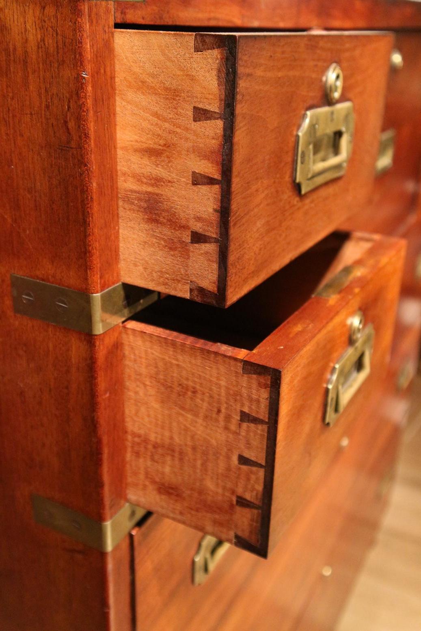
the brass hardware at (x=78, y=304) camera range ... 66 cm
